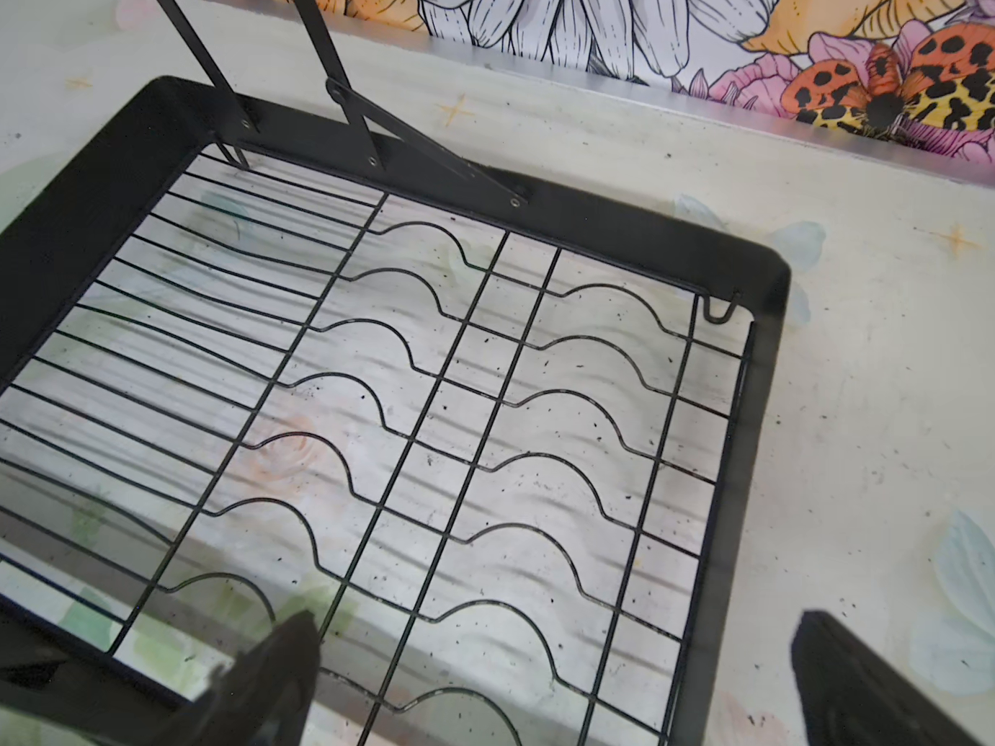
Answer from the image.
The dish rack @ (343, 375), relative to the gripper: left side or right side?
Left

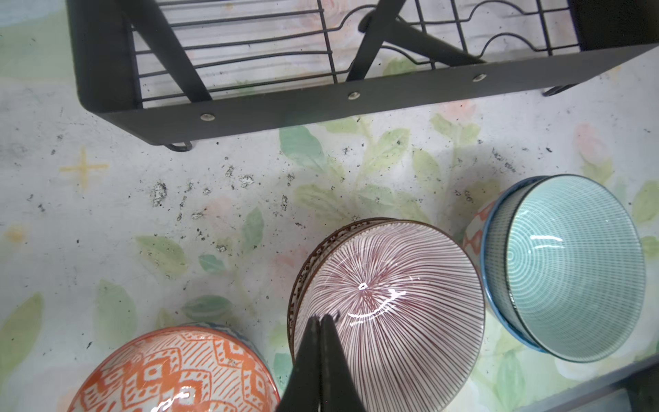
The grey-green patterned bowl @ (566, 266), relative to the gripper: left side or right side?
Right

